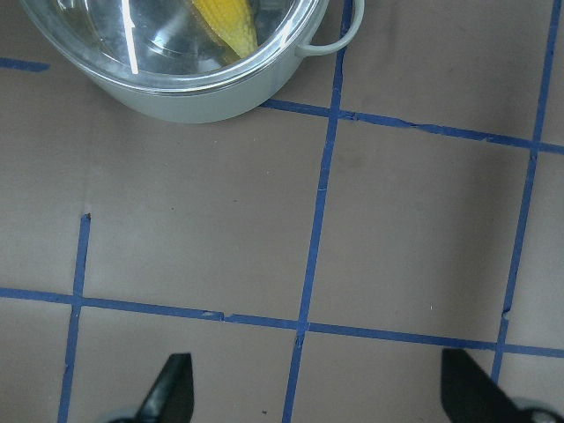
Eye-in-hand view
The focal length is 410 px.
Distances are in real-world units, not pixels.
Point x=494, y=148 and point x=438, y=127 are 71 mm apart.
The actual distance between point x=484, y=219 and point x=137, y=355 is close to 417 mm.
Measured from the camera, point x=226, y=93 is 322 mm away.
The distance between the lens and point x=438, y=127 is 454 mm.
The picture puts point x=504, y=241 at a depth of 469 mm.
